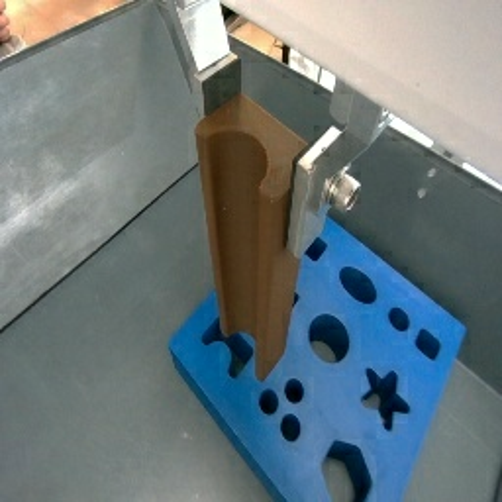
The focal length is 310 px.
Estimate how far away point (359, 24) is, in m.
0.068
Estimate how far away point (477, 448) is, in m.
0.320
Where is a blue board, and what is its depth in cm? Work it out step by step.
Position in the image: (359, 381)
Edges: (238, 448), (432, 300)
Size in the image = √((432 − 238)² + (448 − 300)²) = 244 px
Actual size ≈ 24.5 cm
Depth = focal length × actual size / size in the image = 310 × 24.5 / 244 = 31.1 cm
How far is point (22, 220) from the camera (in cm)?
38.7
